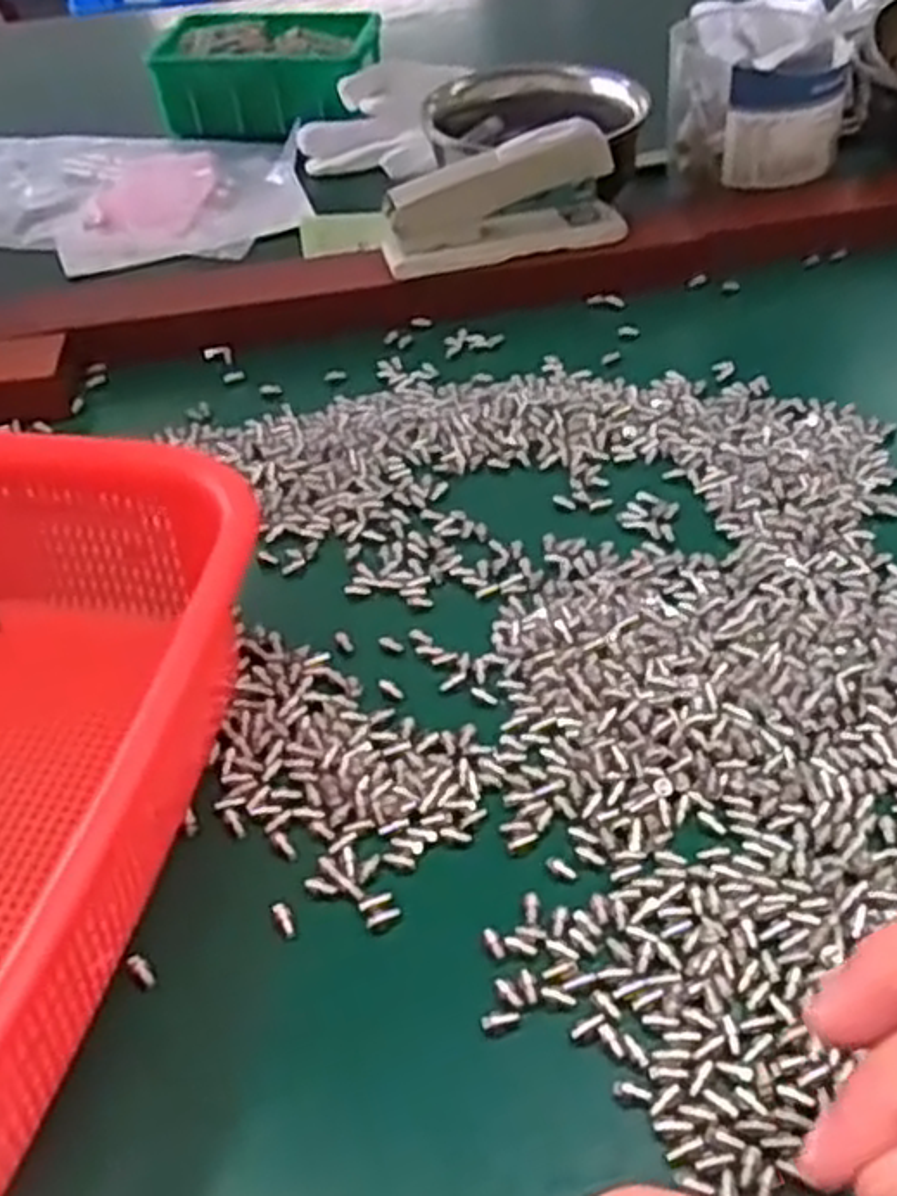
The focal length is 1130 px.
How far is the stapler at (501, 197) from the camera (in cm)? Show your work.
Edge pixels: (385, 220), (613, 167)
Actual span ≈ 11.8 cm
Span in pixels = sqrt((613 - 385)^2 + (220 - 167)^2) = 234 px
Depth = focal length * actual span / span in pixels = 1130 * 11.8 / 234 = 57.0 cm
